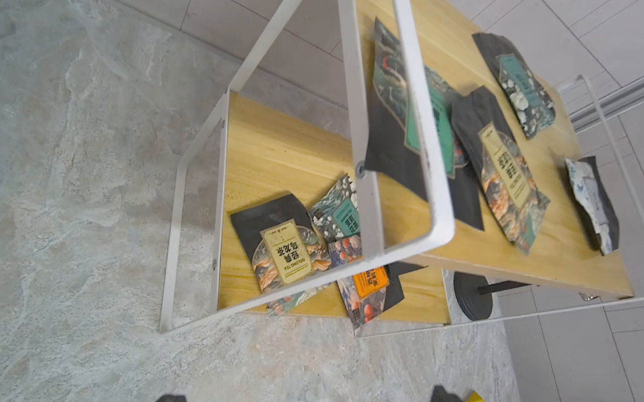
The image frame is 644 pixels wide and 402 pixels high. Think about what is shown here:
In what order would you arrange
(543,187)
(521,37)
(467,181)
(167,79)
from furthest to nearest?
(521,37) > (167,79) > (543,187) > (467,181)

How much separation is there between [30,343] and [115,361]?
0.238ft

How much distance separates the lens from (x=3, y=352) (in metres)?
0.289

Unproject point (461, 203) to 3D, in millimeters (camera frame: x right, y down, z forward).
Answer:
(68, 2, 171)

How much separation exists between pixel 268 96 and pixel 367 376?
43.6 centimetres

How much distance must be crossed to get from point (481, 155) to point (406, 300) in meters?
0.221

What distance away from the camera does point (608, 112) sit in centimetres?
73.7

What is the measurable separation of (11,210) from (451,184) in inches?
15.57

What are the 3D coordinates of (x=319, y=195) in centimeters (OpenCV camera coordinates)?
(-0.3, -0.5, 35.1)

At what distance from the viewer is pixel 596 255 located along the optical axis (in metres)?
0.265

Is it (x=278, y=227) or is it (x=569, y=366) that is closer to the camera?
(x=278, y=227)

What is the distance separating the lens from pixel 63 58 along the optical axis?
403 millimetres

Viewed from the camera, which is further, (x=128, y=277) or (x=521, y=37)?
(x=521, y=37)

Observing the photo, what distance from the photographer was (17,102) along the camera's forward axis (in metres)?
0.360

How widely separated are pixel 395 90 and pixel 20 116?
0.403 meters

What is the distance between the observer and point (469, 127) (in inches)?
7.74

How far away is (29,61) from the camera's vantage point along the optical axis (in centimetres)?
38.0

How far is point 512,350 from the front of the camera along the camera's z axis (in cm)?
78.2

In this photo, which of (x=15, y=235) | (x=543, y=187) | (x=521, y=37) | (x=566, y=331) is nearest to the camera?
(x=543, y=187)

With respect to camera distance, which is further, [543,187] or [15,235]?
[15,235]

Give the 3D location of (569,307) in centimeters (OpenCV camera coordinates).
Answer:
(50.3, 20.5, 71.8)

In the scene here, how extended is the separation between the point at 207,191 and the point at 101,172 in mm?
121

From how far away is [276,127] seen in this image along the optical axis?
34.6 centimetres
